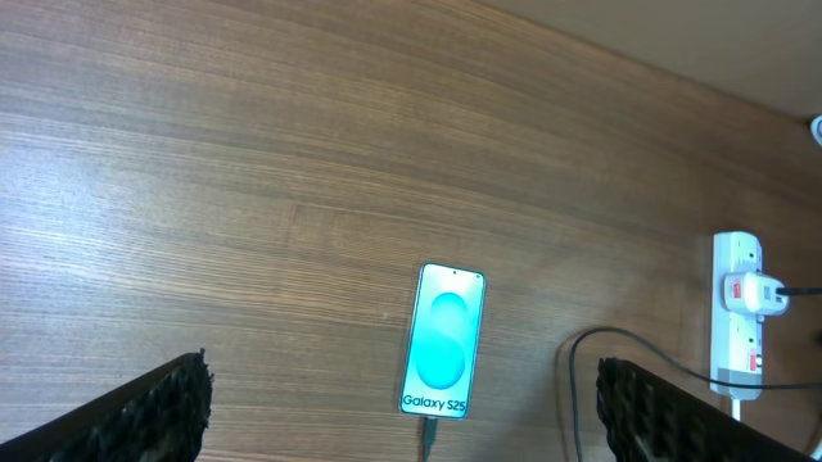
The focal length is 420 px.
how far away is the phone seen at (x=443, y=339) from the camera in this shot
In cm, please. Answer in JSON. -> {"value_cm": 41.5}
I need to line up with the phone seen at (x=443, y=339). How far sideways (cm)? Answer in JSON. Count left as positive. -> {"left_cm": -3.2}
